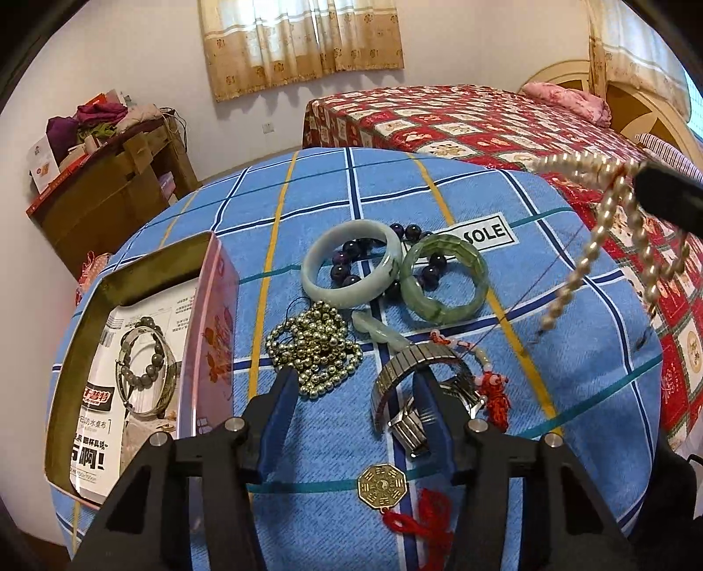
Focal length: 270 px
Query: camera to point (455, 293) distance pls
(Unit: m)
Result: 0.174 m
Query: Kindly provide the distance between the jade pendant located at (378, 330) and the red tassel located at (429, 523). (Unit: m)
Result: 0.109 m
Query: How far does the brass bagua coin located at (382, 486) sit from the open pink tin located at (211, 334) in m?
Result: 0.123 m
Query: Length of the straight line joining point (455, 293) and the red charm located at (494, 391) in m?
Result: 0.075 m
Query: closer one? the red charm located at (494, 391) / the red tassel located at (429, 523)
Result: the red tassel
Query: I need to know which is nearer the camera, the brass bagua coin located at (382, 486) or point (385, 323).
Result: the brass bagua coin located at (382, 486)
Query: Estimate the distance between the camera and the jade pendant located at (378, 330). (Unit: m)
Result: 0.157 m
